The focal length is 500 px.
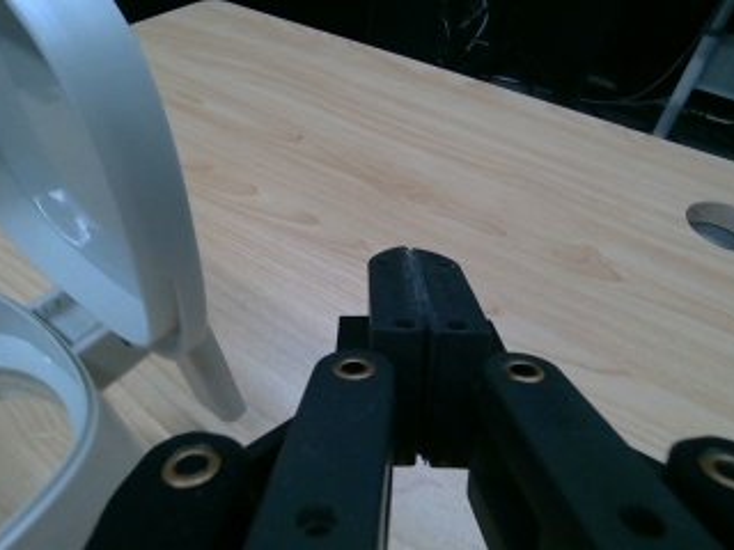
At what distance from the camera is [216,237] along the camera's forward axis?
0.291 m

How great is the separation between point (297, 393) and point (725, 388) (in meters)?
0.200

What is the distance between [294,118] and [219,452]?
0.360 m

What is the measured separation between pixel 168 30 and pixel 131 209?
1.595ft

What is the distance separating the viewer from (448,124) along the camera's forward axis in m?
0.389

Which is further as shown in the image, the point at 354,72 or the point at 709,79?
the point at 709,79

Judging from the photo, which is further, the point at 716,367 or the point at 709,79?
the point at 709,79

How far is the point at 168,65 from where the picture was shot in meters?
0.439

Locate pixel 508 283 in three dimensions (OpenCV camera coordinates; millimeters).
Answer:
(78, 4, 274)

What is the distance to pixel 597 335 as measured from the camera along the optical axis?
0.823ft

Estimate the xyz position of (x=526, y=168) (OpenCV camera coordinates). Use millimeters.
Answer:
(113, -76, 352)

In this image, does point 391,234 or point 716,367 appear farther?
point 391,234

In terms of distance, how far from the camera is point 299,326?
0.814ft

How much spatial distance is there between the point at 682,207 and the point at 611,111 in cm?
159.4

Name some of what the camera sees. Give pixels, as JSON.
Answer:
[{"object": "lid", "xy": [56, 173]}]

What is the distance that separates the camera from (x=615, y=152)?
0.374 m

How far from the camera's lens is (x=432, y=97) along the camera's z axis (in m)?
0.419

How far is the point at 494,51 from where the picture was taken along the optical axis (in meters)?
1.716
